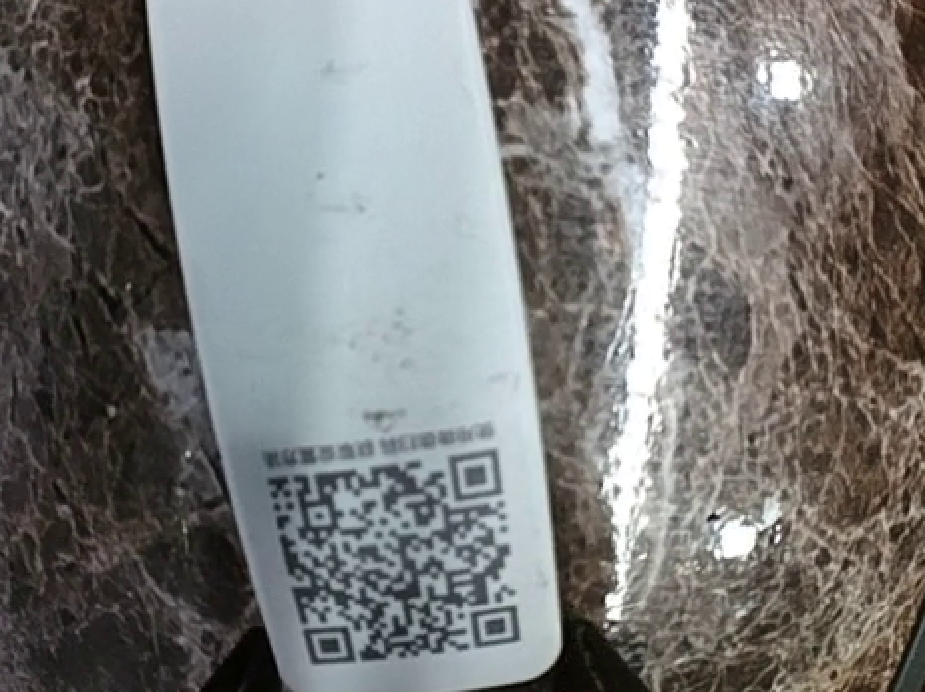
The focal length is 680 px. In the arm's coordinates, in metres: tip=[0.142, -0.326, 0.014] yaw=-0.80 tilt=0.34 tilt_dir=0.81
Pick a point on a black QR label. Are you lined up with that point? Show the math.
Black QR label: at (396, 549)
Spot straight below the gripper: (421, 644)
Offset right in the picture: about -0.003 m
Offset up in the picture: about 0.028 m
Picture right, in the arm's axes = (cos(yaw), sin(yaw)) = (cos(-0.80), sin(-0.80)) = (0.697, -0.717)
Picture up, in the arm's axes = (-sin(yaw), cos(yaw)) = (0.717, 0.697)
Move = offset right * picture right + offset up * picture up = -0.003 * (0.697, -0.717) + 0.028 * (0.717, 0.697) = (0.018, 0.022) m
New position = tip + move = (0.142, -0.326) + (0.018, 0.022) = (0.160, -0.304) m
Length of the move = sqrt(0.018^2 + 0.022^2) = 0.028 m
Lined up (within 0.02 m)? 0.028 >= 0.02, so no
